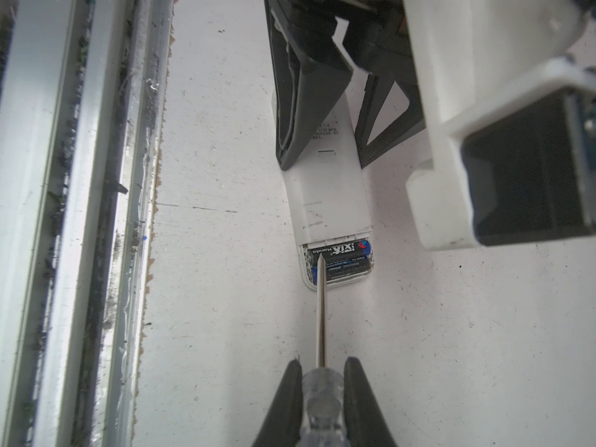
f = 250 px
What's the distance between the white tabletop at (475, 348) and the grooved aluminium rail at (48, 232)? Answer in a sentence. A straight line from the white tabletop at (475, 348) to the grooved aluminium rail at (48, 232) would be 11.8 inches long.
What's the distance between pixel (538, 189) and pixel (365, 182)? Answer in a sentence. A straight line from pixel (538, 189) to pixel (365, 182) would be 5.7 inches long.
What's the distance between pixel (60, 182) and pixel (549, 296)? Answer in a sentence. A straight line from pixel (60, 182) to pixel (549, 296) would be 16.3 inches long.
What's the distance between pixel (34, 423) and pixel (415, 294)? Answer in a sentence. A straight line from pixel (34, 423) to pixel (415, 294) would be 9.0 inches long.
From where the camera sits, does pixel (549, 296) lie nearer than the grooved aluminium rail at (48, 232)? No.
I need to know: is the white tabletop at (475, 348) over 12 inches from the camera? No.
